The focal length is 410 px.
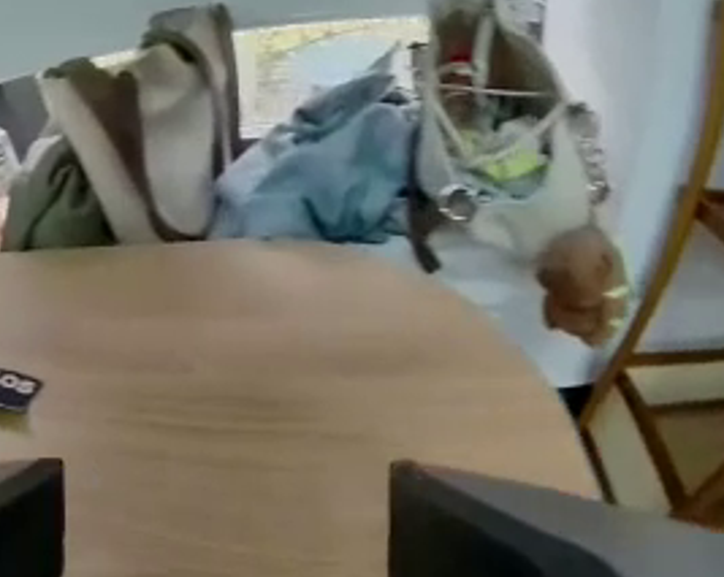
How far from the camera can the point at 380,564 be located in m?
0.163

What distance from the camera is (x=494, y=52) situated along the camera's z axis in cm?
45.5

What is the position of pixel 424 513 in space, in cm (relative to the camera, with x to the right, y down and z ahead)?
(1.4, 4.3, 7.8)

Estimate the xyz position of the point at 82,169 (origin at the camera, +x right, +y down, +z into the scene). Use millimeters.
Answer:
(-307, -139, 378)

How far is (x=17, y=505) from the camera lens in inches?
2.00

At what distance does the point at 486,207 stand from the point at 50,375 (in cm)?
35.7

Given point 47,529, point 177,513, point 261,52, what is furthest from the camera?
point 261,52

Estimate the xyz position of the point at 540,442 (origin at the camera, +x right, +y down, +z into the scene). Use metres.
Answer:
(0.097, 0.080, 0.217)

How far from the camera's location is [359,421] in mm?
221

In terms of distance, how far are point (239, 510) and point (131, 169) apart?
35.5cm

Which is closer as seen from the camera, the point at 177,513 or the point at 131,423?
the point at 177,513

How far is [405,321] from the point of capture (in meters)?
0.284

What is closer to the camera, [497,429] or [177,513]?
[177,513]

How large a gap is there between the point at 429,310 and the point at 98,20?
22.22 inches

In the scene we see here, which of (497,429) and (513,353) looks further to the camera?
(513,353)

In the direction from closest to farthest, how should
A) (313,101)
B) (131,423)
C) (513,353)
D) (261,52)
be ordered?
(131,423) → (513,353) → (313,101) → (261,52)

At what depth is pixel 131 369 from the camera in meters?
0.232

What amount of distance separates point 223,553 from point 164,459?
0.198 ft

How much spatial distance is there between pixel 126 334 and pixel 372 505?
0.198m

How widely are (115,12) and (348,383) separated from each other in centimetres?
56.3

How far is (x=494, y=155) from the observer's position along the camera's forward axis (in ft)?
1.149

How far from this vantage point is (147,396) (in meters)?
0.217

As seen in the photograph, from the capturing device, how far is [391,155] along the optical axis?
0.446 meters
